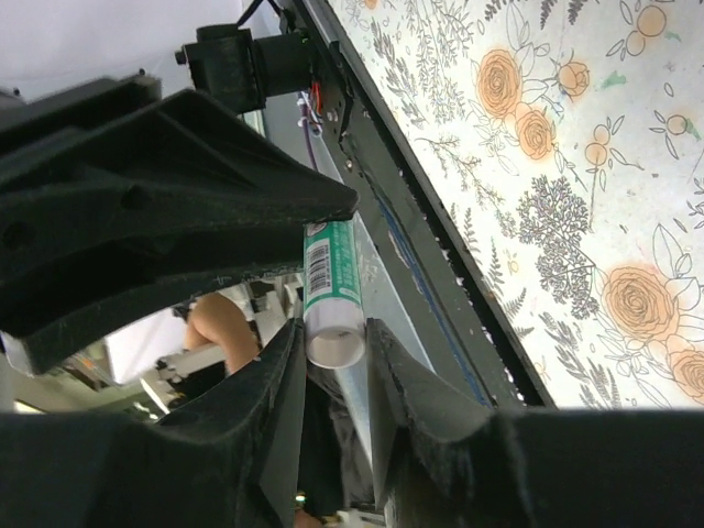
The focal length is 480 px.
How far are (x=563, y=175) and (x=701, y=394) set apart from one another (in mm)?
125

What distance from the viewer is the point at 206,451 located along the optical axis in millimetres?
42

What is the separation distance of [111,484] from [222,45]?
50.8 cm

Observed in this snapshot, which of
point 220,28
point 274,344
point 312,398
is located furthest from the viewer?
point 312,398

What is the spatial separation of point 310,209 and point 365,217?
1.204 feet

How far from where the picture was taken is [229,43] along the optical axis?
470mm

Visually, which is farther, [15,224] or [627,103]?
[627,103]

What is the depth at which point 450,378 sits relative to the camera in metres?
0.453

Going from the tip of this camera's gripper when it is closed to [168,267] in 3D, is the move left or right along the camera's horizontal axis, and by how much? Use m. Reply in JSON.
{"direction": "left", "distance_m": 0.062}

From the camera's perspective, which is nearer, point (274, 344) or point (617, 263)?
point (274, 344)

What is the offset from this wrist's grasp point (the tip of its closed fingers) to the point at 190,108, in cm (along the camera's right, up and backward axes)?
(-5.6, 7.9, -3.0)

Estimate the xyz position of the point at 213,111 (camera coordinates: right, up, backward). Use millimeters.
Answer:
(-53, 59, -182)

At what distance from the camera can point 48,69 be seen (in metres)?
0.723

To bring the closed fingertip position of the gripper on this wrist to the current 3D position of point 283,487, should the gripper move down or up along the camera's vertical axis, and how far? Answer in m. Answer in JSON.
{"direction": "down", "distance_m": 0.018}

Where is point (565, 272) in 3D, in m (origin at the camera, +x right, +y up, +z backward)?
(0.125, -0.005, -0.280)

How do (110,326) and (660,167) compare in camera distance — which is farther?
(660,167)

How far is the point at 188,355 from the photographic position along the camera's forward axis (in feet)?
3.574

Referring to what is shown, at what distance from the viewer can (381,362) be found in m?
0.103

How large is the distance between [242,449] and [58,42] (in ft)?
2.812

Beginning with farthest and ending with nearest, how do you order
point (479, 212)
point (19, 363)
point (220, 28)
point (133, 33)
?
point (133, 33) > point (220, 28) > point (479, 212) > point (19, 363)

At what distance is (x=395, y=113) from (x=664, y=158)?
0.802 feet

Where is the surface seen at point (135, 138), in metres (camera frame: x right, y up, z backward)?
(-0.074, 0.043, -0.160)

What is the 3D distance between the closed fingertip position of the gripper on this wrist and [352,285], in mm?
15

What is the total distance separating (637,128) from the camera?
0.705 feet

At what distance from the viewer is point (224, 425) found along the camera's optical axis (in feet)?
0.223

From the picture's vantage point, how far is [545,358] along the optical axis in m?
0.321
